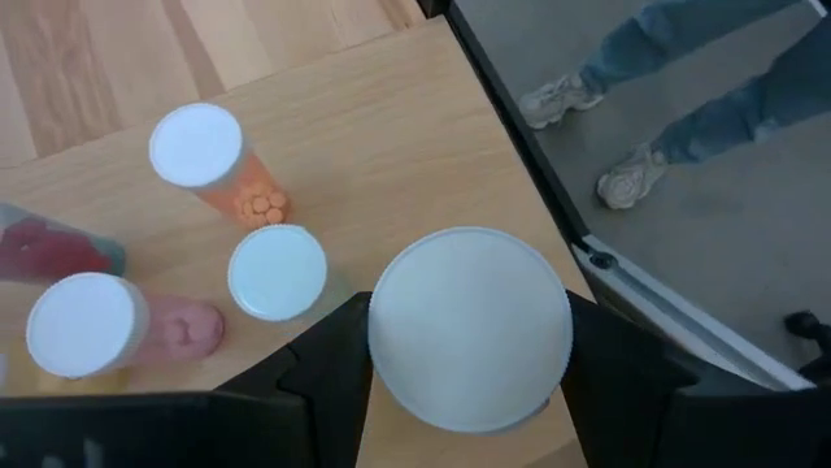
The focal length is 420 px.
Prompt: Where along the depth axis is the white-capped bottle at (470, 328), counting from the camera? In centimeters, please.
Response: 9 centimeters

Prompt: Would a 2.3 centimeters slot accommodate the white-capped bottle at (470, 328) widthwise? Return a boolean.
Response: False

